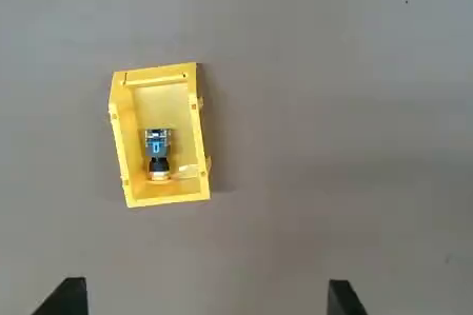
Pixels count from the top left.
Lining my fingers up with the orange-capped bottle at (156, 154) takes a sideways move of 4.0 inches to the left.
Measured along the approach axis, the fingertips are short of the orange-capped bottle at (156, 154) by 16.1 inches.
